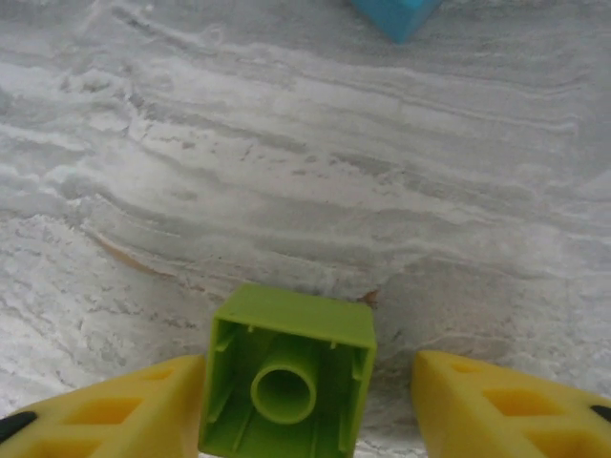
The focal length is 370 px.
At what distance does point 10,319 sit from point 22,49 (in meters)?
0.073

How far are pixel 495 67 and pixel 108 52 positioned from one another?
0.293 ft

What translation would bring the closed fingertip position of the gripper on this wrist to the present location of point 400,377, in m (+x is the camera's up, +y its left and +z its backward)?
(-0.002, -0.023, -0.001)

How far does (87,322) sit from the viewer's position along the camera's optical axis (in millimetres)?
102

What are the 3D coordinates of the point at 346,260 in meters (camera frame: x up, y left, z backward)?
(-0.007, -0.009, -0.091)

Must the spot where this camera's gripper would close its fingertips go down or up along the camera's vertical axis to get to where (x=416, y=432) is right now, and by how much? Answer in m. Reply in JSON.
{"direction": "down", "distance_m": 0.017}

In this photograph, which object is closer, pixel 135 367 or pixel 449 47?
pixel 449 47

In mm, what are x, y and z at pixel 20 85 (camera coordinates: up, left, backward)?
(36, 72, -93)

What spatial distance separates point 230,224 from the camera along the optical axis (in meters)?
0.092

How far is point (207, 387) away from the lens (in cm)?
7.5

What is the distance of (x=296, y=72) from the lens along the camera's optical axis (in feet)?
0.277

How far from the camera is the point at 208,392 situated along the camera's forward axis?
0.246 feet

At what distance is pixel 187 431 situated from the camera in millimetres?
80

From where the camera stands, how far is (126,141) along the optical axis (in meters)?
0.092

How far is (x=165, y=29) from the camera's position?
3.39 inches

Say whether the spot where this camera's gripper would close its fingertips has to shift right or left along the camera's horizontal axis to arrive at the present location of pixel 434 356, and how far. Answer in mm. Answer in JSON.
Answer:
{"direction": "right", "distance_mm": 28}

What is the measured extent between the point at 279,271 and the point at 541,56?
2.96 inches

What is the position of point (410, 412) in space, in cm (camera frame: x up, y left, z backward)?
(-4.7, -2.7, -9.5)

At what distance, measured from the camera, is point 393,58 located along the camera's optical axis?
8.2 cm

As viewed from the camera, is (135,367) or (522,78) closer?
(522,78)

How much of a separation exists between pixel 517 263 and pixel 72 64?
117 mm

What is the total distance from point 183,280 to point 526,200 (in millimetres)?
85

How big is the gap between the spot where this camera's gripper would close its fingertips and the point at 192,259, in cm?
4.1

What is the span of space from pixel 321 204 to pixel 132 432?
0.058 metres
